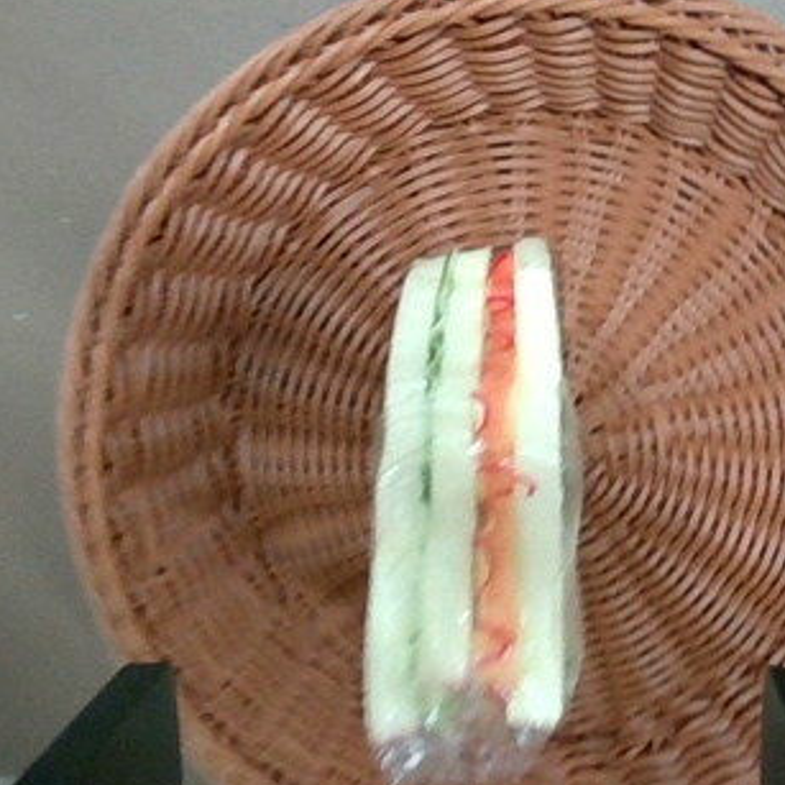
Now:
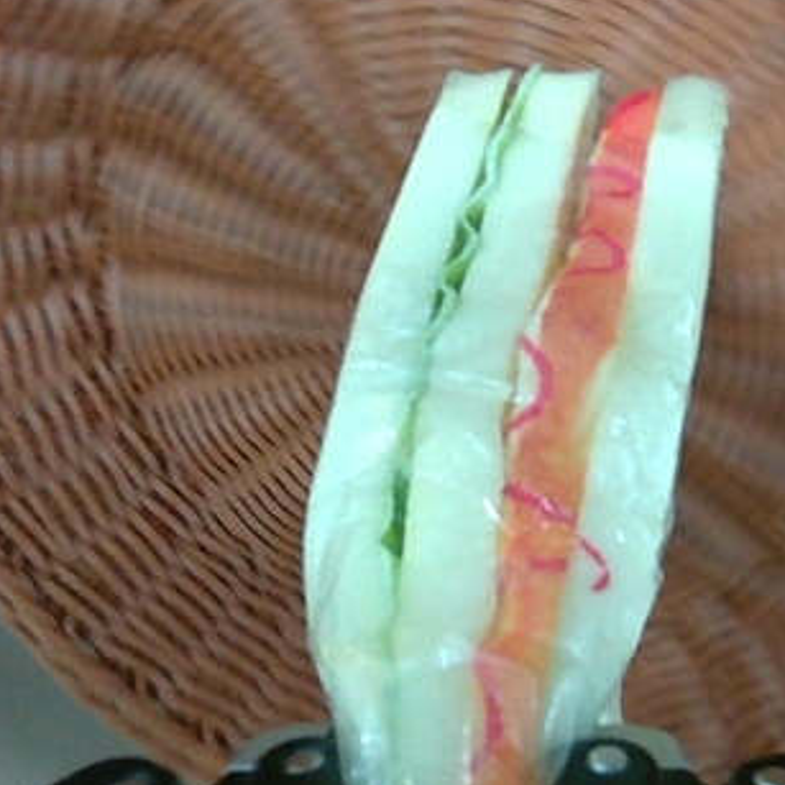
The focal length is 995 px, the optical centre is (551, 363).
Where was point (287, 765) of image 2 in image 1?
on the gripper
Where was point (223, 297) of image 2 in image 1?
[338, 454]
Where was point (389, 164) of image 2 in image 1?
hidden
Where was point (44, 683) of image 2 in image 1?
out of view
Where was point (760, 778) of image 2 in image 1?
on the gripper
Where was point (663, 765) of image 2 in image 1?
on the gripper
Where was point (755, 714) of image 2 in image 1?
out of view
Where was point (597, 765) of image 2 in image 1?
on the gripper
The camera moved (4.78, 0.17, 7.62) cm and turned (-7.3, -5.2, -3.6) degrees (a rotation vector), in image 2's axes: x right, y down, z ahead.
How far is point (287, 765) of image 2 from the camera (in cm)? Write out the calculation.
Same point in image 1: it moves with the camera, so can't triangulate
Depth ≈ 11.6 cm
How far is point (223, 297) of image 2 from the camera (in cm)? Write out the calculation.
Same point in image 1: (338, 454)
Lens distortion: small
Corrected for the turn = (338, 454) rotated by (7.3, 5.2, 3.6) degrees = (430, 316)
Shift in x = 430 − 223 = 207 px
Pixels from centre = 430 − 551 = -121 px
Depth = (focal length × move right − pixels from centre × move ahead) ÷ shift = (995 × 4.78 − (-121) × 7.62) ÷ 207 = (4756.1 − (-922.02)) ÷ 207 = 5678.12 ÷ 207 = 27.4 cm
